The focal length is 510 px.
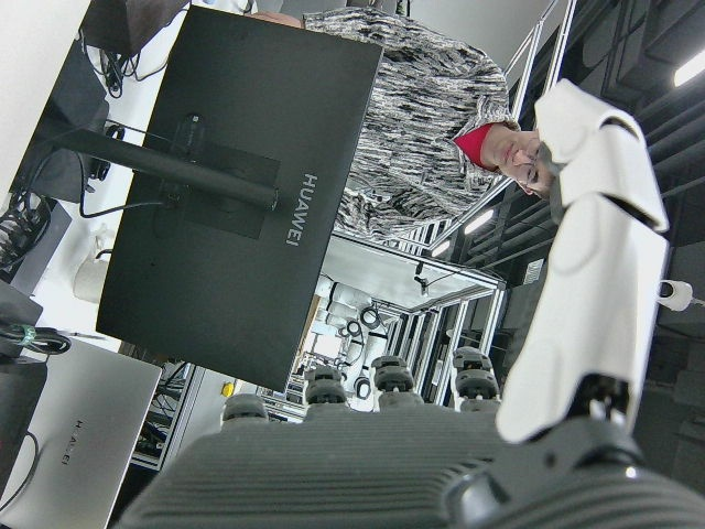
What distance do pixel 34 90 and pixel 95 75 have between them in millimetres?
178

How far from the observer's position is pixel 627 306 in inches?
6.26

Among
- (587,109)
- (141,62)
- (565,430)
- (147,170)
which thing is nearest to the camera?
(565,430)

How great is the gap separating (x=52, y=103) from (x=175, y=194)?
0.623 ft

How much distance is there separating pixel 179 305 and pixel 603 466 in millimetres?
727

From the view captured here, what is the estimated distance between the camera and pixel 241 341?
0.740 m

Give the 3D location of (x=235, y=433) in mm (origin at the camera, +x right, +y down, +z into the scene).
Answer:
(-31, 43, 132)

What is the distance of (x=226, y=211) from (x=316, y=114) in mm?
192

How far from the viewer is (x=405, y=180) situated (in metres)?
1.501

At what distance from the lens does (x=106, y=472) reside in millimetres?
802

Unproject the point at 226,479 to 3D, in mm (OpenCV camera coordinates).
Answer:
(-39, 65, 156)

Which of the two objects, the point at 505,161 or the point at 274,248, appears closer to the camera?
the point at 274,248

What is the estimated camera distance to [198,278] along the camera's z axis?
0.749 metres

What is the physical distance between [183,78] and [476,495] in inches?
30.58

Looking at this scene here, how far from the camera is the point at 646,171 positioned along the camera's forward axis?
7.08 inches

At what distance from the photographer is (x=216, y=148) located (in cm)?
74.6

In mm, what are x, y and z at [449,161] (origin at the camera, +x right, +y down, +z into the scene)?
(277, -308, 1474)

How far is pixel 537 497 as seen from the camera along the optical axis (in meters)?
0.091

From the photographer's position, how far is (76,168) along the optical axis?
758mm

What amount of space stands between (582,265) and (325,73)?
25.84 inches

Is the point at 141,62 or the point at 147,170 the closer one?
the point at 147,170

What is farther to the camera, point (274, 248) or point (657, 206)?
point (274, 248)

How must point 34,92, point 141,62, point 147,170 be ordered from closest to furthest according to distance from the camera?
point 34,92
point 147,170
point 141,62
